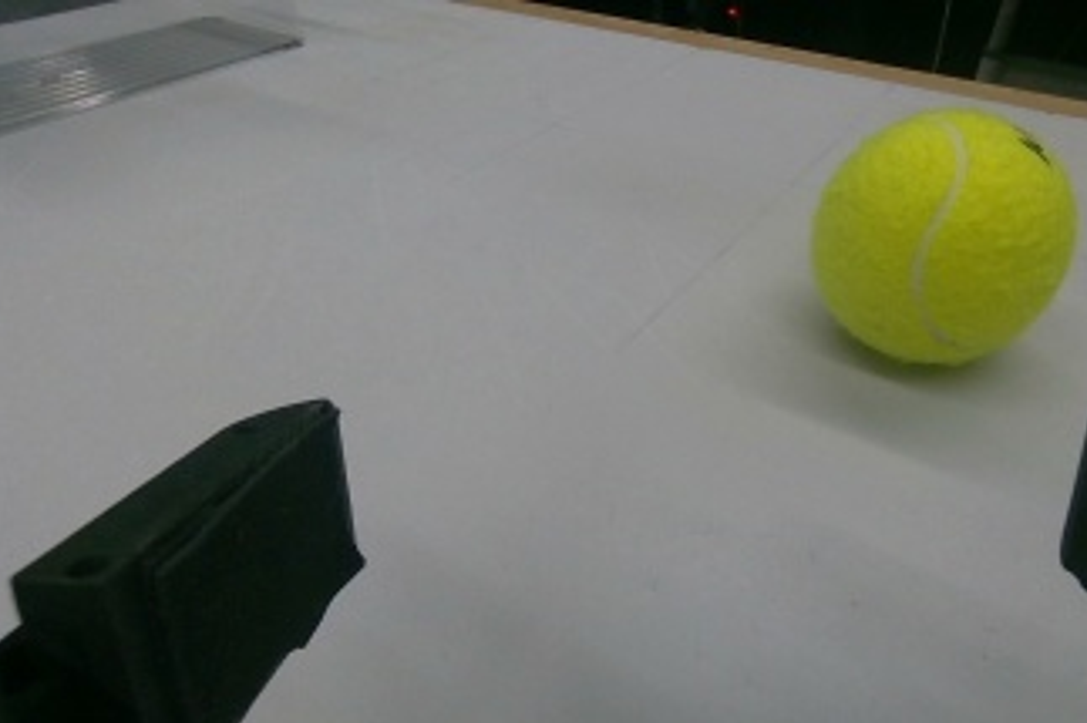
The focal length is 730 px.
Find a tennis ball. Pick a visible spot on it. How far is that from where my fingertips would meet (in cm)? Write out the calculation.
Where the fingertips would meet: at (702, 445), depth: about 11.2 cm
Tennis ball: at (947, 216), depth: about 16.7 cm
Ahead = object depth - fingertip depth = 16.7 - 11.2 = 5.5 cm
Right of the fingertips: about 6.0 cm
Down from the fingertips: about -4.9 cm
Distance = sqrt(ahead^2 + right^2 + down^2) = sqrt(5.5^2 + 6.0^2 + (-4.9)^2) = 9.5 cm
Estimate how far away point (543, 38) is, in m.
0.448
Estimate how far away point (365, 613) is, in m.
0.147
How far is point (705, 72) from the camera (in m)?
0.404
